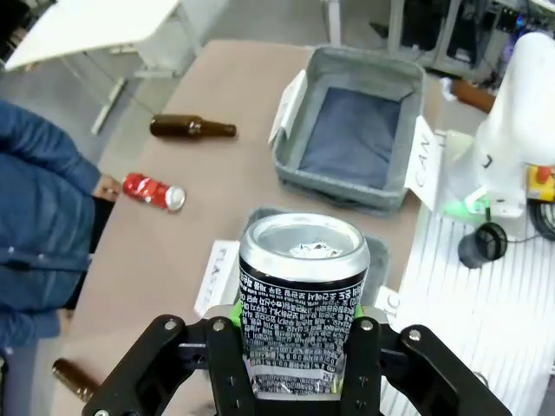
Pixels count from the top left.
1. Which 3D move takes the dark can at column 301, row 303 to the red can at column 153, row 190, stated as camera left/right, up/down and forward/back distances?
Left by 25.0 cm, then up by 7.3 cm, then forward by 47.9 cm
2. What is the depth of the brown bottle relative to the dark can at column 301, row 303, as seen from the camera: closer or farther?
Farther
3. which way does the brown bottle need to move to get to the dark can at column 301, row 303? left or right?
Right
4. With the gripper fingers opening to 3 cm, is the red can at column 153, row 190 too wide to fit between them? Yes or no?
Yes
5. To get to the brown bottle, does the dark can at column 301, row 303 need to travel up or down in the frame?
Up
